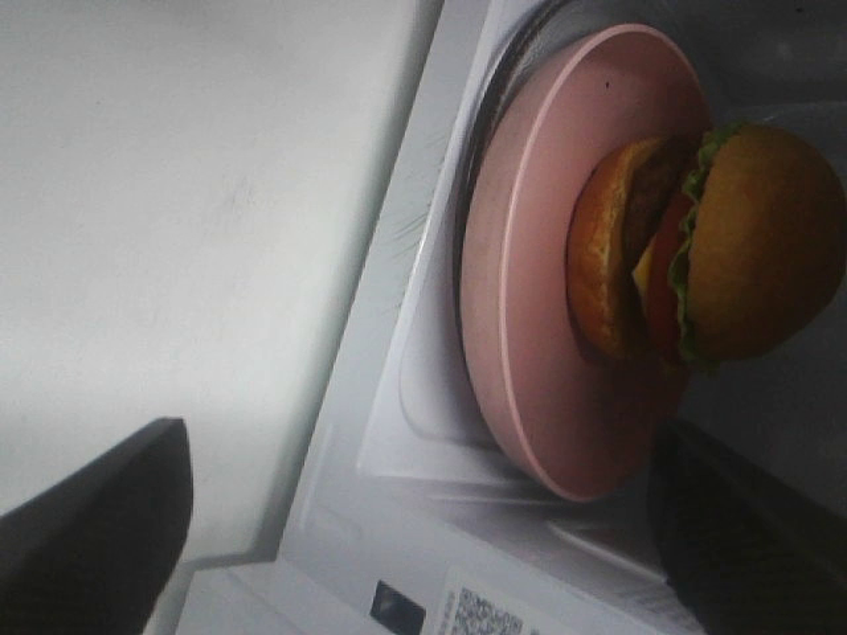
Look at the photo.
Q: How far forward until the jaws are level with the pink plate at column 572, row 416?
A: 17.3 cm
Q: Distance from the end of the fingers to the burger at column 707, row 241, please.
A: 18.5 cm
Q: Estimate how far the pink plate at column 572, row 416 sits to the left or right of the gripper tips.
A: right: 7.5 cm
